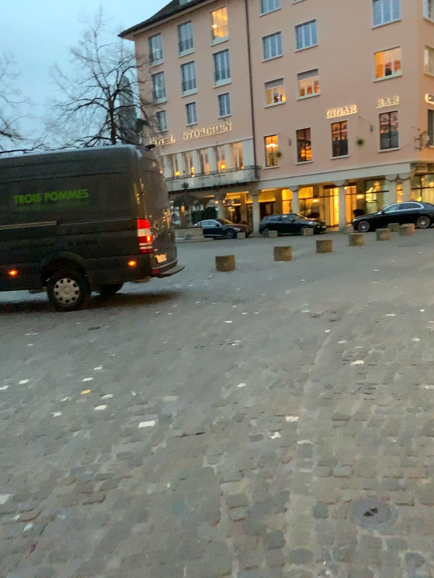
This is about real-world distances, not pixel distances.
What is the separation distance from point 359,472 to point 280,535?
632 mm

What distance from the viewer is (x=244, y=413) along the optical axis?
3287mm

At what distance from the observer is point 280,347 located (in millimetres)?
4781

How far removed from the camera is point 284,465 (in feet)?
8.36

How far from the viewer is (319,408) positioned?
3262mm

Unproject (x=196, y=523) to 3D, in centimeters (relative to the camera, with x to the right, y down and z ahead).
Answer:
(-9, 107, 212)

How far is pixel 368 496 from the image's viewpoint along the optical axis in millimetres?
2205

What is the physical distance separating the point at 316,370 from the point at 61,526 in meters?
2.45

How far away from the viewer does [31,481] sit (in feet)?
8.64

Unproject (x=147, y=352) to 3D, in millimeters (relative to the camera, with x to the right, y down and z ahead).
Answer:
(-720, 726, 4996)

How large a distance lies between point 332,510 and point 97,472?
1292mm

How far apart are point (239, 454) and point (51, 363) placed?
9.18ft

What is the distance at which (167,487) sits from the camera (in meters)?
2.44

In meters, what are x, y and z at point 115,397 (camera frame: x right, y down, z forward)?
(-0.80, 0.91, 3.80)

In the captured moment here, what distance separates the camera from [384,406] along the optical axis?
3.20 meters

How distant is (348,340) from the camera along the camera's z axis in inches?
189

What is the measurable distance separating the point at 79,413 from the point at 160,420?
2.23 feet
